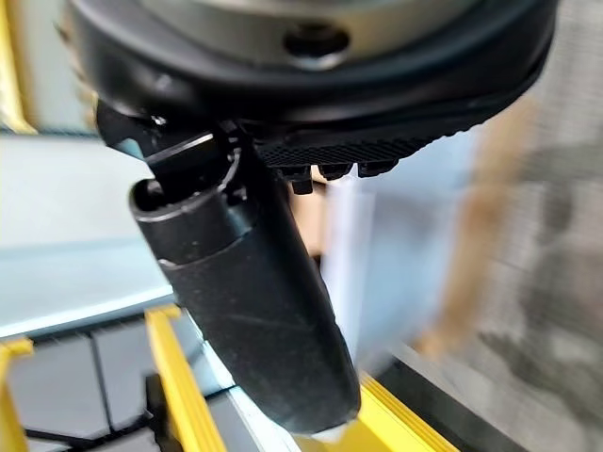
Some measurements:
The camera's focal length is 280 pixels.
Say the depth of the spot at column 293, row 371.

Around 0.077 m

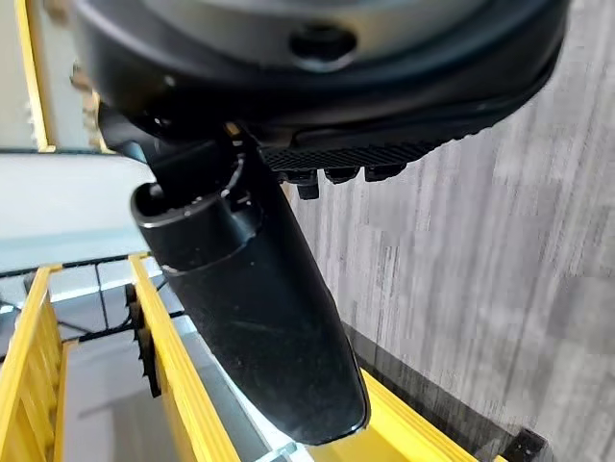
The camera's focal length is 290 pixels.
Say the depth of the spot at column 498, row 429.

Around 0.663 m

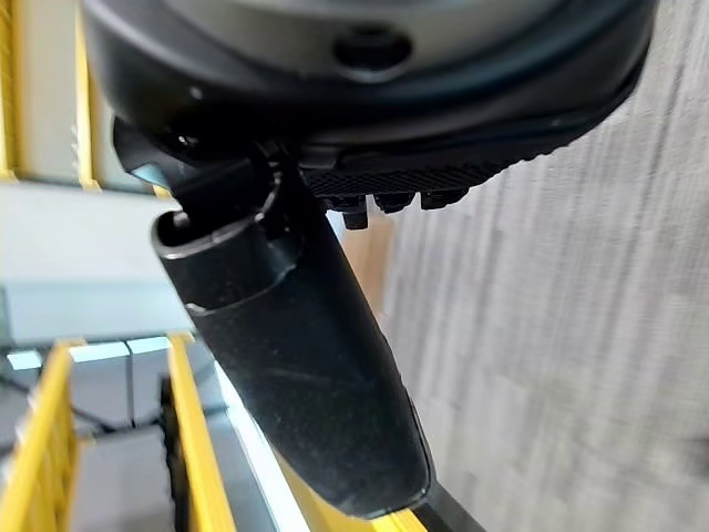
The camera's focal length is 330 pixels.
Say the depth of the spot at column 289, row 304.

Around 0.062 m

